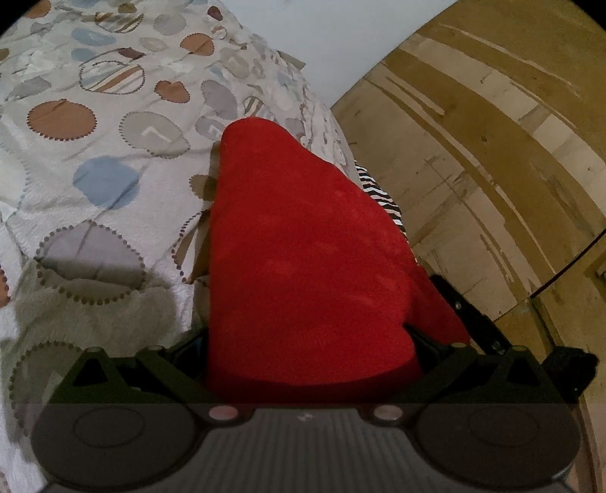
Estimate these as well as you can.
Depth of the spot at pixel (330, 67) from the viewer?
A: 1.209 m
B: 1.997 m
A

Judge whether the spot at pixel (158, 200) lies more than 0.27 m away from the camera.
A: Yes
B: No
B

what depth is the spot at pixel (85, 251) at
A: 0.239 m
B: 0.055 m
C: 0.115 m
C

Which is closest to the camera between the spot at pixel (310, 54) and the spot at pixel (532, 262)?
A: the spot at pixel (310, 54)
B: the spot at pixel (532, 262)
B

Is it the spot at pixel (402, 134) or the spot at pixel (473, 256) that's closer to the camera?
A: the spot at pixel (402, 134)
B: the spot at pixel (473, 256)
B

How long would a straight line from the spot at pixel (532, 262) to the spot at pixel (158, 200) be?
A: 0.394 m
B: 0.845 m
B

